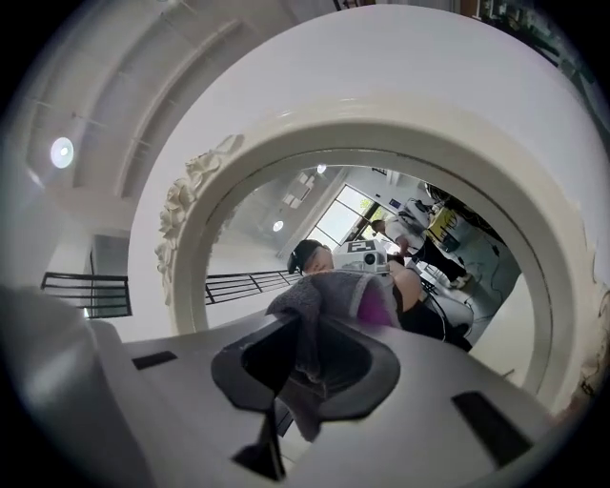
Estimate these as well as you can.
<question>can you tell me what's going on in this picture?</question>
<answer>a gripper is holding a grey cloth up to an ornate oval mirror, which reflects a person holding the device and someone else in the room behind.</answer>
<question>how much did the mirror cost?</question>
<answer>i can't tell the price of the mirror from a photo.</answer>
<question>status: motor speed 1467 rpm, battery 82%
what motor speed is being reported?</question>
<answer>the motor speed is reported as 1467 rpm.</answer>
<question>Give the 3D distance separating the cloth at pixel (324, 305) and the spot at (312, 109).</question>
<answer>Roughly 16.4 cm</answer>
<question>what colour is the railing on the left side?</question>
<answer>the railing is black.</answer>
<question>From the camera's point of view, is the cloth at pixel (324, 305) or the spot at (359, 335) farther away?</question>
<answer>The cloth at pixel (324, 305)</answer>
